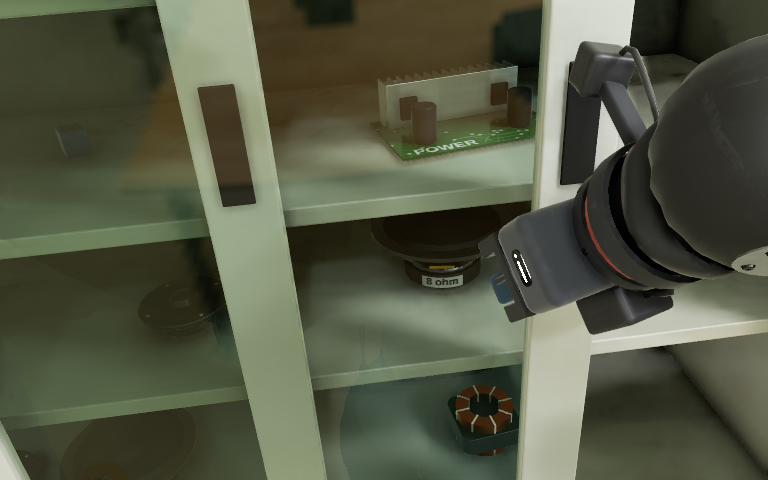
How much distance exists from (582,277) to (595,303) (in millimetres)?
36

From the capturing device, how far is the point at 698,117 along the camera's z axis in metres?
0.212

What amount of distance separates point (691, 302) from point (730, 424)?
0.799 ft

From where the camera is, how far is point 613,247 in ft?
0.892

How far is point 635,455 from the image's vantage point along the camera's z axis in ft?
2.299

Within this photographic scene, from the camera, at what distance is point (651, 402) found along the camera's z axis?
76.9 cm

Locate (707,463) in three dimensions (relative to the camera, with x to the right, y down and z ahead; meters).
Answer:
(0.358, 0.248, 0.685)

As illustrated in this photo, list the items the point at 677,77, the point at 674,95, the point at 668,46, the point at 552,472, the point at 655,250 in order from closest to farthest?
1. the point at 674,95
2. the point at 655,250
3. the point at 552,472
4. the point at 677,77
5. the point at 668,46

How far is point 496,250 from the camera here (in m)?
0.320

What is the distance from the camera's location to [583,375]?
49.1cm

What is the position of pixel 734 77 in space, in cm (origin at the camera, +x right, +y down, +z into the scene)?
(11.7, -5.4, 20.7)

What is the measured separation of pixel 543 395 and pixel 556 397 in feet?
0.039

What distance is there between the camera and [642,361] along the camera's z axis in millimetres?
834

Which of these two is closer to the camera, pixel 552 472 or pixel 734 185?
pixel 734 185

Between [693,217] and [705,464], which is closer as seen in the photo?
[693,217]

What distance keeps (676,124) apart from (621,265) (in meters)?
0.076

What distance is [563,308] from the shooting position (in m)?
0.456

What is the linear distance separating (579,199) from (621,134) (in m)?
0.038

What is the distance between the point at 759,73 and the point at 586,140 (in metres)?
0.189

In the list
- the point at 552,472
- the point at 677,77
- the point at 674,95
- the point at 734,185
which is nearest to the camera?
the point at 734,185

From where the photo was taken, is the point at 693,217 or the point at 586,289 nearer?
the point at 693,217

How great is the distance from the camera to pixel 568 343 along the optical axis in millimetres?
473

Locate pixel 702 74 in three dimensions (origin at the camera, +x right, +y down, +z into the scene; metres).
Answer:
(0.113, -0.059, 0.219)
